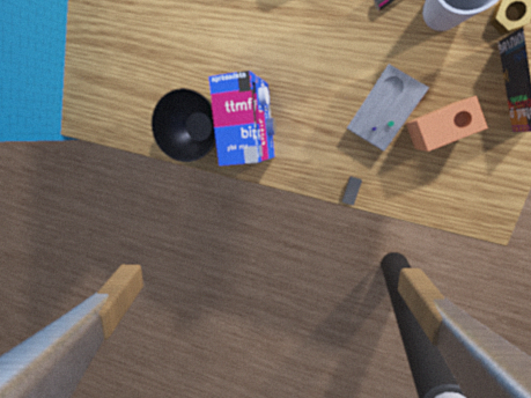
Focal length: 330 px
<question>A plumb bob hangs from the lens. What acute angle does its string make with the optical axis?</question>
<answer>17 degrees</answer>
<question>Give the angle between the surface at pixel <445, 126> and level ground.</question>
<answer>0 degrees</answer>
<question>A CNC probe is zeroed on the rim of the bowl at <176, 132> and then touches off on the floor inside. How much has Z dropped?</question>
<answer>54 mm</answer>
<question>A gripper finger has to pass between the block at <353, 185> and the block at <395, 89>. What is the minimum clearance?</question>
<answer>52 mm</answer>
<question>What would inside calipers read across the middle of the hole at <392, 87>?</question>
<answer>29 mm</answer>
